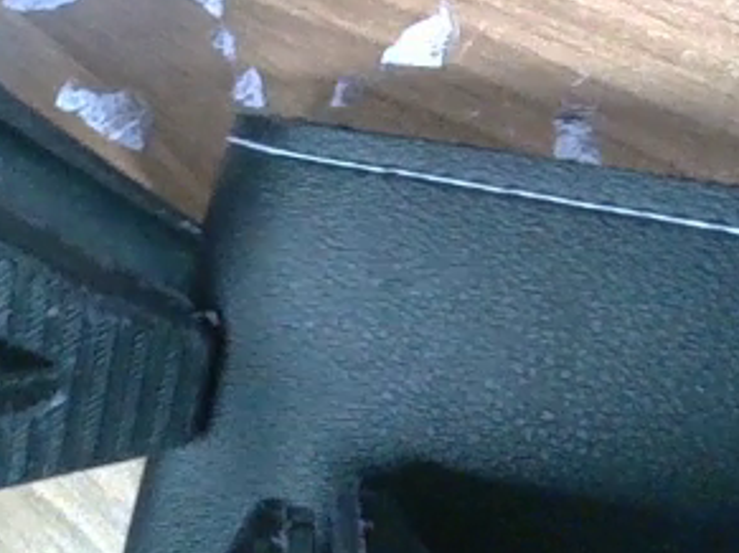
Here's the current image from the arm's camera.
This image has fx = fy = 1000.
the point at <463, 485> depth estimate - 9.3 centimetres.
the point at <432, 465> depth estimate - 9.4 centimetres.
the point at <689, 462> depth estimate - 8.4 centimetres.
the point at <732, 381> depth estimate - 8.3 centimetres.
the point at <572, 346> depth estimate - 8.9 centimetres.
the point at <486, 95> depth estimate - 11.3 centimetres.
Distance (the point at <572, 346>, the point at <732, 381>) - 1.3 centimetres.
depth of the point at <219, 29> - 13.2 centimetres.
